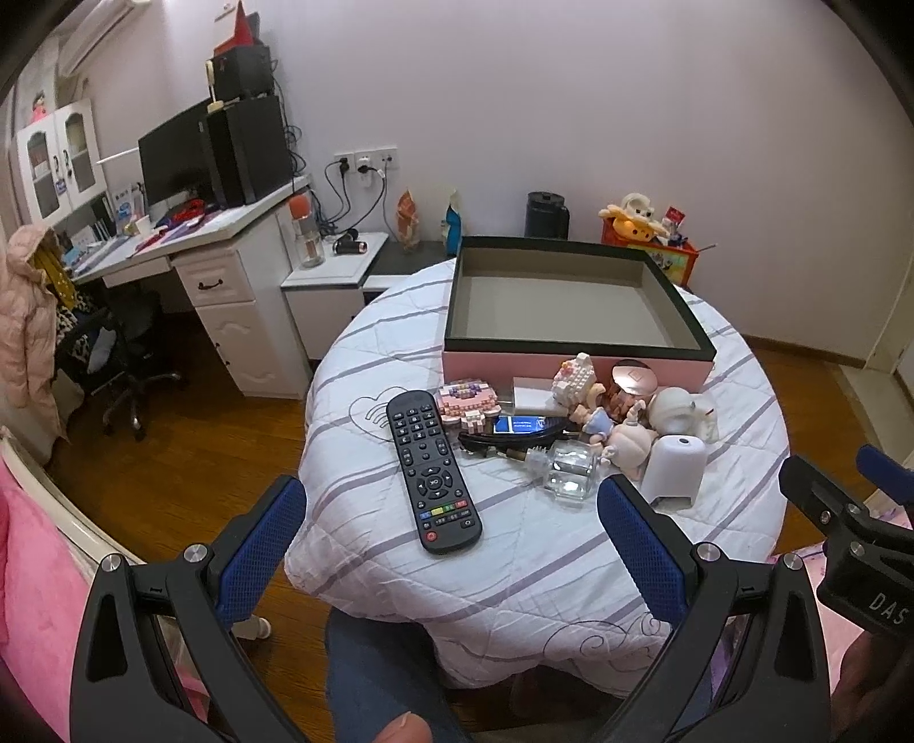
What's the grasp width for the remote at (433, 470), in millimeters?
43 millimeters
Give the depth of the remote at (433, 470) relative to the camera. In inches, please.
10.4 inches
